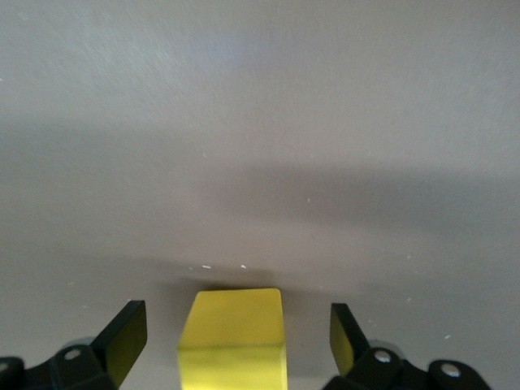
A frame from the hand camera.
Distance of the block at (234, 340) from the gripper fingertips?
=> 1 inch.
